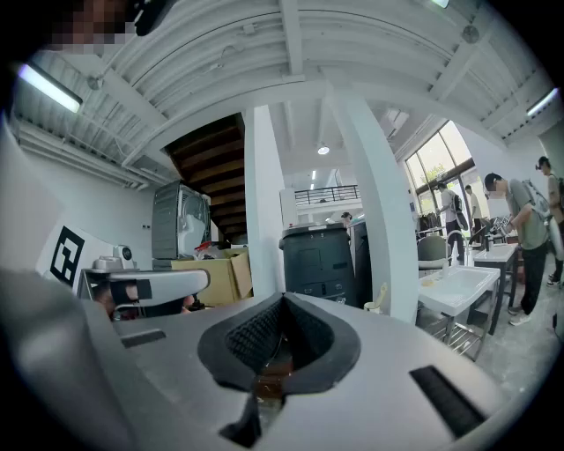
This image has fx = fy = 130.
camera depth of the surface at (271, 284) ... 42.2 inches
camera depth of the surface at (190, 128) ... 45.6 inches
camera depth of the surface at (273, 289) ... 43.4 inches
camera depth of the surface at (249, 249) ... 36.5 inches
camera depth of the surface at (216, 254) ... 42.8 inches
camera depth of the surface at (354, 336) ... 1.8 inches
